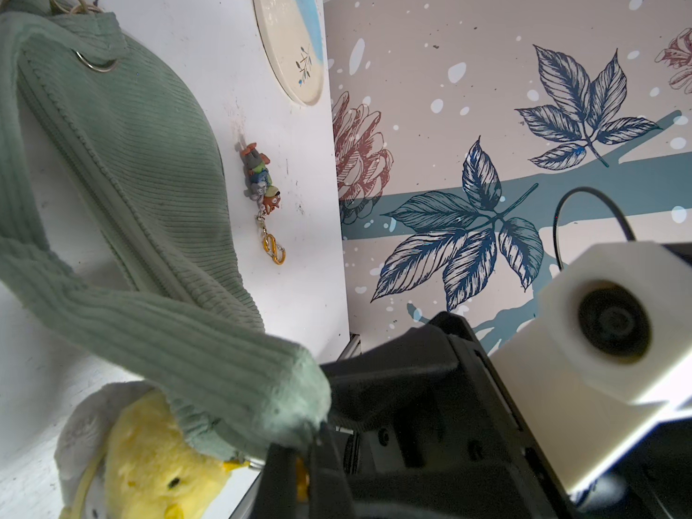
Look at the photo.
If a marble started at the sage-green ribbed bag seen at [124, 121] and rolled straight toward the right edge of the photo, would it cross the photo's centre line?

yes

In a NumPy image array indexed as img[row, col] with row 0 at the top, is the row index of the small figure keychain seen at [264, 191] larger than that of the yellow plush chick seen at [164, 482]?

no

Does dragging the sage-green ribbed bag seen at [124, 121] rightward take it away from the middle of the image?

no

